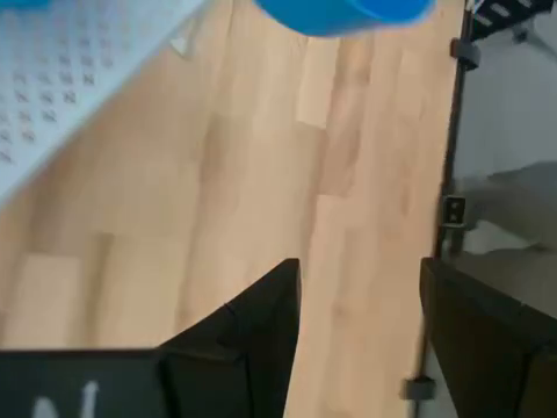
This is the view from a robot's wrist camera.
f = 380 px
### How far should you strafe to line up with the white rack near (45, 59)?
A. right: 178 millimeters
B. left: 178 millimeters
B. left: 178 millimeters

### the move, not forward, that aims the claw at the blue bowl near (304, 19)?
A. right: 20 millimeters, down: 77 millimeters
B. right: 20 millimeters, up: 77 millimeters
C. left: 20 millimeters, up: 77 millimeters
D. left: 20 millimeters, down: 77 millimeters
C. left: 20 millimeters, up: 77 millimeters

### Would the white rack remain out ahead of the end effector after it moves 230 millimeters forward?
A. Yes
B. No
B. No

### Robot self-check: advance 40 millimeters in gripper direction; still short of the blue bowl near (304, 19)?
A. Yes
B. No
A. Yes

